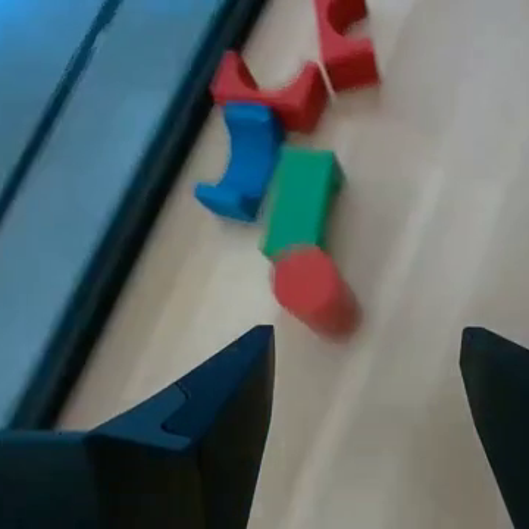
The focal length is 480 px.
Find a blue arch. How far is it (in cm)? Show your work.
Pixel: (237, 168)
Endpoints: (222, 217), (259, 105)
Size in the image = √((259 − 222)² + (217 − 105)²) = 118 px
Physical size ≈ 6.5 cm
Depth = focal length × physical size ÷ size in the image = 480 × 6.5 ÷ 118 = 26.4 cm
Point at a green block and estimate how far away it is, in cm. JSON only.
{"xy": [301, 199], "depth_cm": 23.8}
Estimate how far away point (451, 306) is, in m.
0.23
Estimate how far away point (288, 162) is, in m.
0.24
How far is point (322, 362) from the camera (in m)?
0.24
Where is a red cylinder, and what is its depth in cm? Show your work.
Pixel: (315, 288)
Endpoints: (289, 313), (343, 279)
Size in the image = √((343 − 289)² + (313 − 279)²) = 64 px
Physical size ≈ 2.6 cm
Depth = focal length × physical size ÷ size in the image = 480 × 2.6 ÷ 64 = 19.5 cm
